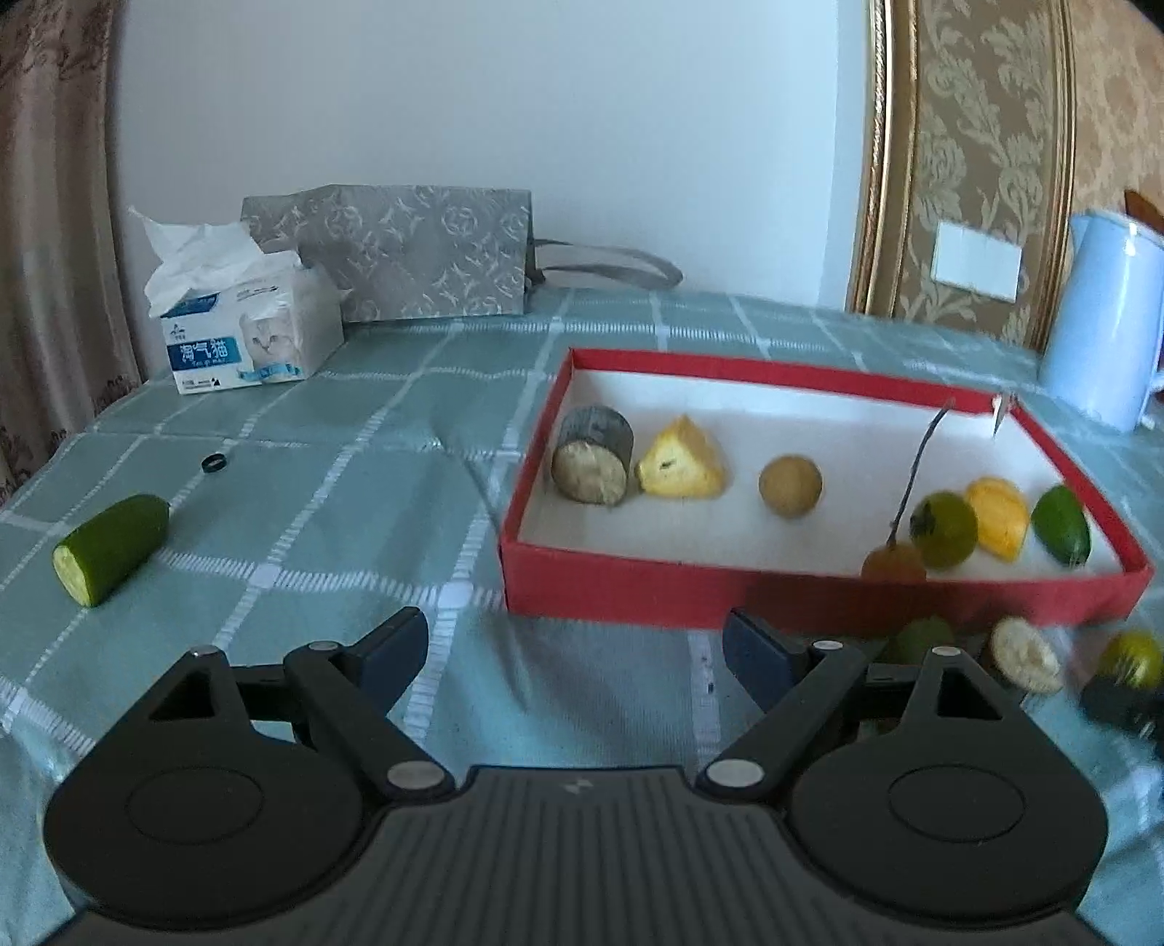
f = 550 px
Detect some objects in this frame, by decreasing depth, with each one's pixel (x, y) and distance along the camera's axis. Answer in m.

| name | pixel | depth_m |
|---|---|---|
| grey patterned gift bag | [395, 252] | 0.444 |
| white tissue pack | [231, 313] | 0.332 |
| yellow fruit chunk | [682, 461] | 0.233 |
| grey cylindrical vegetable piece | [591, 460] | 0.232 |
| yellow fruit | [791, 487] | 0.227 |
| yellow fruit | [1002, 512] | 0.211 |
| yellow fruit | [943, 530] | 0.196 |
| round brown fruit | [899, 562] | 0.189 |
| red and white box | [644, 559] | 0.171 |
| dark green oval fruit | [911, 645] | 0.142 |

